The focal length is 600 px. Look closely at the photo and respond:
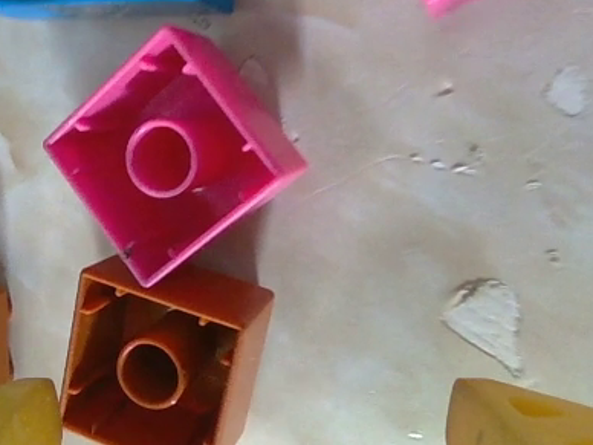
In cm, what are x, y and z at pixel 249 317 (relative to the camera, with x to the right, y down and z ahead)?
(-0.8, 1.6, 10.5)

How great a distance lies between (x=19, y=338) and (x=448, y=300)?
9.7 cm

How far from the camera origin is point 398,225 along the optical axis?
114mm

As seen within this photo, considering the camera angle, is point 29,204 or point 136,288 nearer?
point 136,288

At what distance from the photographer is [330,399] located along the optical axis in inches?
4.86

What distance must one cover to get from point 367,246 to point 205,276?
0.032 meters

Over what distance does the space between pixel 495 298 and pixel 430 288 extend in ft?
0.038

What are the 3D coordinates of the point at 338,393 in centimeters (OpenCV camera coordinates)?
(0.8, 3.4, 12.3)

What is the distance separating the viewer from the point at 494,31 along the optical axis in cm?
10.4

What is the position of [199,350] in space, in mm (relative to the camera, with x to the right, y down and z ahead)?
(-18, 24, 113)

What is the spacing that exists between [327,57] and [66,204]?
2.57 inches

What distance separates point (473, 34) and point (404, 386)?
6.6cm

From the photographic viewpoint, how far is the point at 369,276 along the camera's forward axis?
0.384ft

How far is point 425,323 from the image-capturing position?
0.116m

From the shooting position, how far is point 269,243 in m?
0.120

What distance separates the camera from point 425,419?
12.0cm

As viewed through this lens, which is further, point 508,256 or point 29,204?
point 29,204

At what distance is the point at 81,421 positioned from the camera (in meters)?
0.111

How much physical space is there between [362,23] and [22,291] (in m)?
0.096

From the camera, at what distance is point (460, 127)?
108 millimetres
